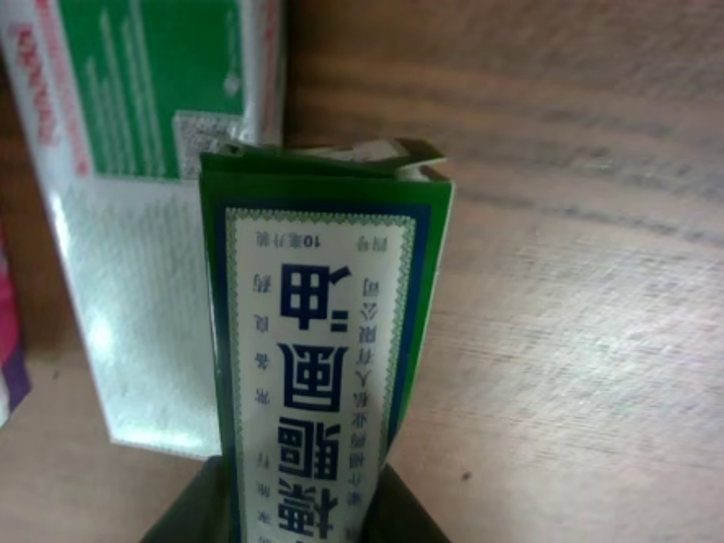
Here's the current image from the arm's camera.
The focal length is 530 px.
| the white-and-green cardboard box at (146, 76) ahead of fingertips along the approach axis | 32 mm |
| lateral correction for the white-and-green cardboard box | Left: 27 mm |
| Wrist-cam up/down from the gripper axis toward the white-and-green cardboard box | Up |
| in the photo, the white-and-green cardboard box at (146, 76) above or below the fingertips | Above |
